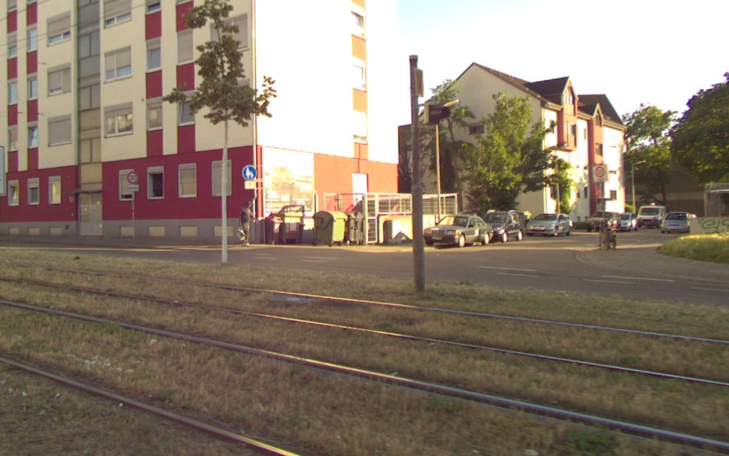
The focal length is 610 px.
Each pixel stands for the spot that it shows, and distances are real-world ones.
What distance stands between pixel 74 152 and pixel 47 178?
2733mm

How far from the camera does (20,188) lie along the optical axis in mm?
33624

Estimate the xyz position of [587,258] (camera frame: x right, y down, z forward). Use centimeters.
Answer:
(667, 87, 1994)

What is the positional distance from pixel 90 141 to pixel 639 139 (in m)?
73.9

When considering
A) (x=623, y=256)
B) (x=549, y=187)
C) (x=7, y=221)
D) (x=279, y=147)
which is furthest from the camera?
(x=549, y=187)

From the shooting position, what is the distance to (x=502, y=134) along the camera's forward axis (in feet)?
155

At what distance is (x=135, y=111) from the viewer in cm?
2850

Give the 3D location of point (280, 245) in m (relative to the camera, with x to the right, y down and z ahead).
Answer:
(-3.34, 0.68, 24.08)

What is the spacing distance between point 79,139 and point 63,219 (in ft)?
14.3

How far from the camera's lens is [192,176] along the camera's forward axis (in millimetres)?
26819

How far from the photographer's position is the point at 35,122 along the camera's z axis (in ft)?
107

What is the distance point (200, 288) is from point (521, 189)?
43303mm

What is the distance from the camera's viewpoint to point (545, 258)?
784 inches

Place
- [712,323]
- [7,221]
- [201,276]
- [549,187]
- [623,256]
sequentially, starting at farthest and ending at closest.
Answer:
[549,187]
[7,221]
[623,256]
[201,276]
[712,323]

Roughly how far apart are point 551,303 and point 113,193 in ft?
85.7

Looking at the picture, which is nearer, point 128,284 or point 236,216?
point 128,284

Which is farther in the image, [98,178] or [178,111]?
[98,178]

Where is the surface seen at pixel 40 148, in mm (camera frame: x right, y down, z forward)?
(-18343, -4341, 32560)

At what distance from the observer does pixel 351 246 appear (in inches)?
985

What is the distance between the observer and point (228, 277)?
10583mm

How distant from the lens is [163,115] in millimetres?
27515

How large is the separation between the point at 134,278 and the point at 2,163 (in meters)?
11.6

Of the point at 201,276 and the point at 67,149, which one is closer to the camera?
the point at 201,276
